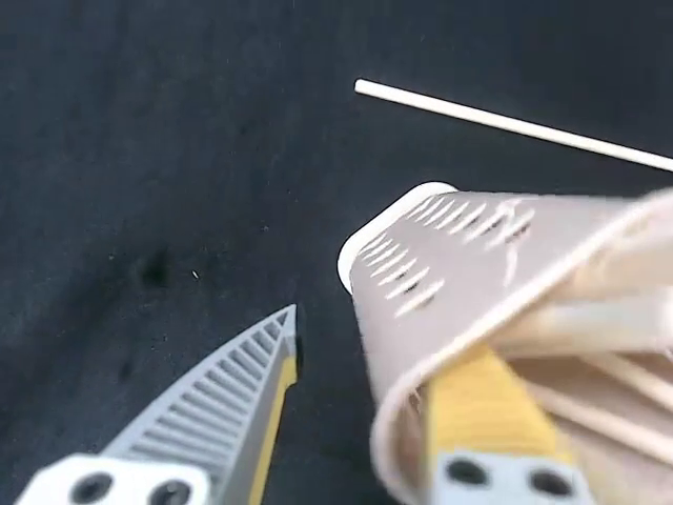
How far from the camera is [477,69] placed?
0.243 m

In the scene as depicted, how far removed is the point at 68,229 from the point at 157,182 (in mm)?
47

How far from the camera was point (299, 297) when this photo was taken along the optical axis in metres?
0.243

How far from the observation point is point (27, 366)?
9.13 inches

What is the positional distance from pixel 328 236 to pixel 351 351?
0.204 ft

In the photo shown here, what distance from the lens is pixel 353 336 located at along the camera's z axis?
0.250 meters

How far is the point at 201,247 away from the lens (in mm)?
236

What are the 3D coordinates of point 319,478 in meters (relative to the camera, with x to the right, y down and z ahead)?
(-0.003, 0.123, 0.255)

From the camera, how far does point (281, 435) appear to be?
25.0cm

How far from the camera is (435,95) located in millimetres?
242

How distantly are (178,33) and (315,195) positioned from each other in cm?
10.0

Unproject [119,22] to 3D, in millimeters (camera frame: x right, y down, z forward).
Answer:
(-96, -104, 223)

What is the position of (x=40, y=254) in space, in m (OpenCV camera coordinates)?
(-0.135, 0.004, 0.228)

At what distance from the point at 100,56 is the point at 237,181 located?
84 millimetres

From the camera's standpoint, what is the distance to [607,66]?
249mm

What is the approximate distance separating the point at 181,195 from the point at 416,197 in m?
0.117

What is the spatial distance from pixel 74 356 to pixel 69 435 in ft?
0.131

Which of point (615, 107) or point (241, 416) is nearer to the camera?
point (241, 416)

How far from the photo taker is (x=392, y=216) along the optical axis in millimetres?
242

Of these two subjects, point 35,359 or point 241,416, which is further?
point 35,359

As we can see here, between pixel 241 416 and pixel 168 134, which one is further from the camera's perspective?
pixel 168 134
